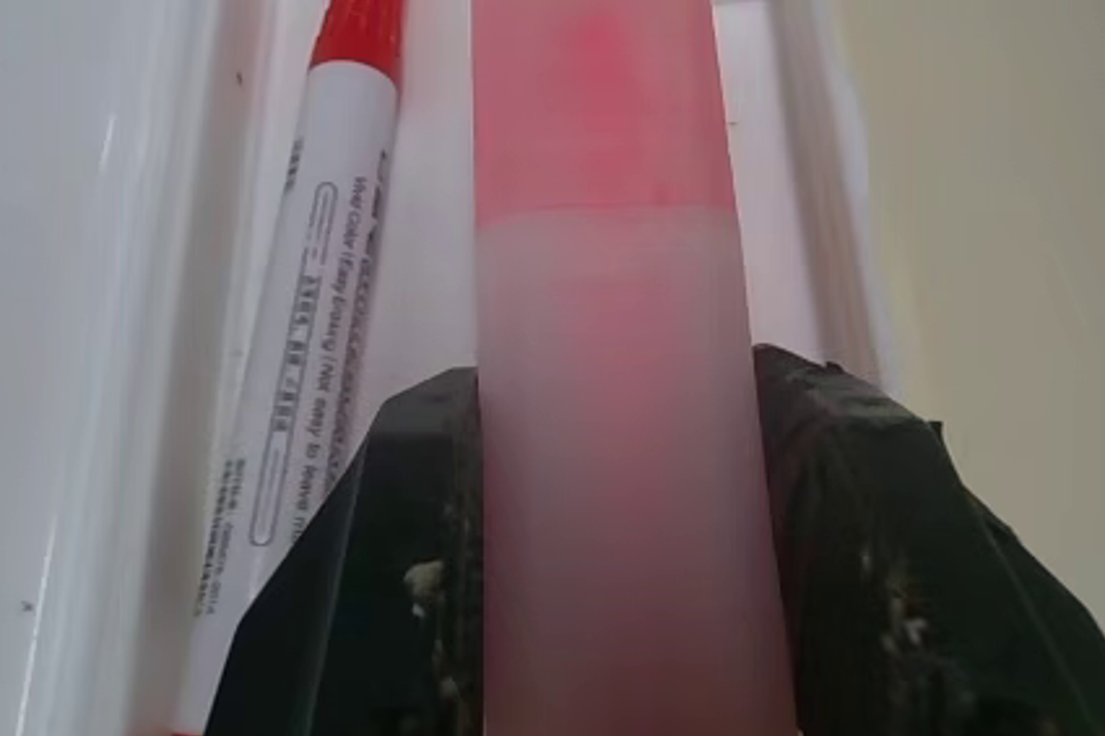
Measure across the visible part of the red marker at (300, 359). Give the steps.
Actual size: about 1.4 cm
Edge pixels: (250, 349), (357, 372)
Size in pixels = sqrt((357 - 250)^2 + (372 - 349)^2) = 109 px
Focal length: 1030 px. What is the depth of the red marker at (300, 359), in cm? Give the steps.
Distance = focal length * actual size / size in pixels = 1030 * 1.4 / 109 = 13.2 cm
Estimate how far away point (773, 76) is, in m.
0.14
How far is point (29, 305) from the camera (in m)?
0.13
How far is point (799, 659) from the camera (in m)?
0.08
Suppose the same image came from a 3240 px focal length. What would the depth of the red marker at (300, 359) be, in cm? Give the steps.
Distance = focal length * actual size / size in pixels = 3240 * 1.4 / 109 = 41.6 cm
